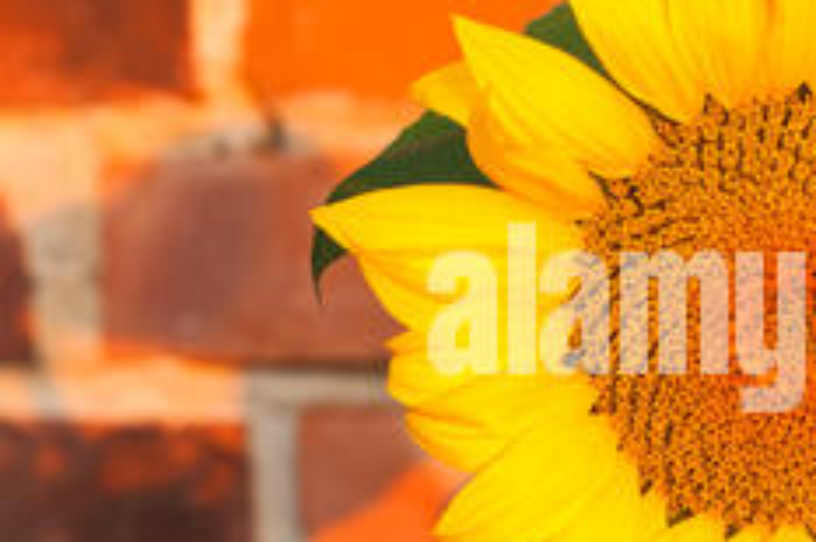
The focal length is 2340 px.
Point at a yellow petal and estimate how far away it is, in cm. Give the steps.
Location: (439, 222)
Opposite edges: (313, 218), (576, 229)
Apparent size = √((576 - 313)² + (229 - 218)²) = 263 px
True size ≈ 5.4 cm
Distance from the camera = focal length · true size / apparent size = 2340 · 5.4 / 263 = 48.0 cm
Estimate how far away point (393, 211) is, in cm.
47.9
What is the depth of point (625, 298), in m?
0.492
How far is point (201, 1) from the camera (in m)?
0.763
